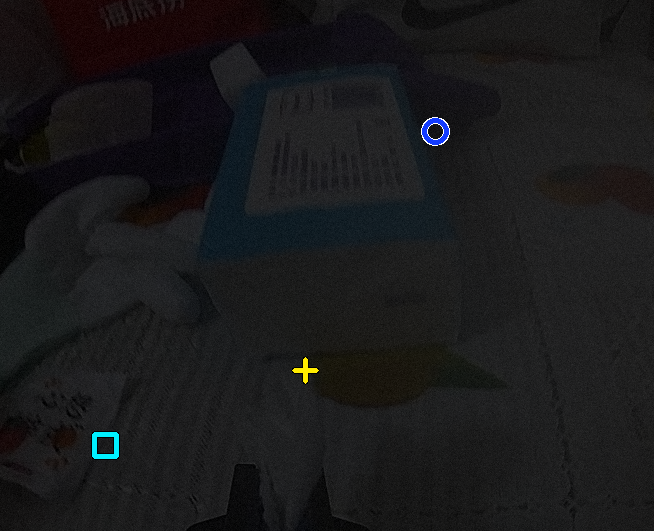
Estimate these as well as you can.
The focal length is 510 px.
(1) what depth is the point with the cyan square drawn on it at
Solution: 176 millimeters.
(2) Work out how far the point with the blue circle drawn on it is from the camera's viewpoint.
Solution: 308 millimeters.
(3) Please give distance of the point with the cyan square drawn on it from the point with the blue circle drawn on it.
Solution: 254 millimeters.
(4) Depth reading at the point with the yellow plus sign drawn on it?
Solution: 195 millimeters.
